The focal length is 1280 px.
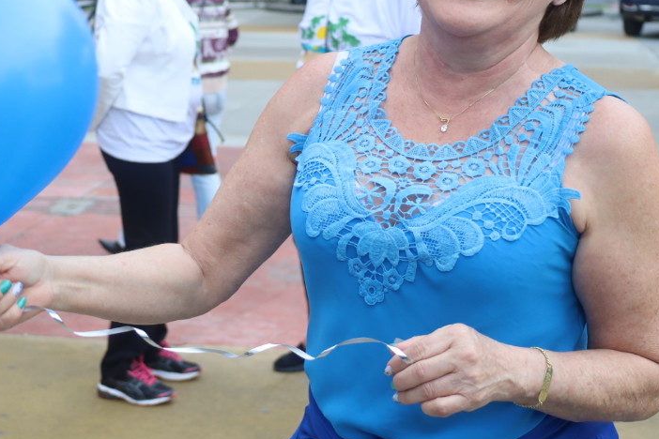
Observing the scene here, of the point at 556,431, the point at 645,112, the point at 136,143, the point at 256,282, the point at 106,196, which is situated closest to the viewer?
the point at 556,431

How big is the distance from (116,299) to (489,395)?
0.62 meters

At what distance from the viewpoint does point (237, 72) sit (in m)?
15.4

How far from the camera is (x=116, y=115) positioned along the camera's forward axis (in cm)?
476

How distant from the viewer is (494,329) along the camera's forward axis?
1.79 metres

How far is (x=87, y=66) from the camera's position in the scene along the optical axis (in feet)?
6.30

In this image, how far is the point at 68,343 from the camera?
5582 mm

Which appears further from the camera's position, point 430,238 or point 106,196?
point 106,196

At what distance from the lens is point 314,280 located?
1.90m

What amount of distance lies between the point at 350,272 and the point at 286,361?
140 inches

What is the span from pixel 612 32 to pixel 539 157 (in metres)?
22.1

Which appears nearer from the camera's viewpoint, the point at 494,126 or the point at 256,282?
the point at 494,126

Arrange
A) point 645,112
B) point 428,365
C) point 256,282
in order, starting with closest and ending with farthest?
point 428,365, point 256,282, point 645,112

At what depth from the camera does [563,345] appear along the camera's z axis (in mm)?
1851

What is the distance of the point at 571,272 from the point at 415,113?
0.32 metres

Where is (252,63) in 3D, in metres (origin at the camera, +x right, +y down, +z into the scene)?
(-0.99, -2.02, 16.59)

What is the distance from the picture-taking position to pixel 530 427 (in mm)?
1850

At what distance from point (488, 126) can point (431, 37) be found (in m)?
0.16

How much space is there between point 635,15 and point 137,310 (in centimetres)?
2087

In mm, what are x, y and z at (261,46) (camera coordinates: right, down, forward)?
(-1026, -2597, 19233)

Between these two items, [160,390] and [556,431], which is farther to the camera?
[160,390]

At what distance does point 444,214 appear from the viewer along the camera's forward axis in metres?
1.75

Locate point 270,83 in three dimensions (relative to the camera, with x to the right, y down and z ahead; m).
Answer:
(-0.66, -1.53, 14.44)
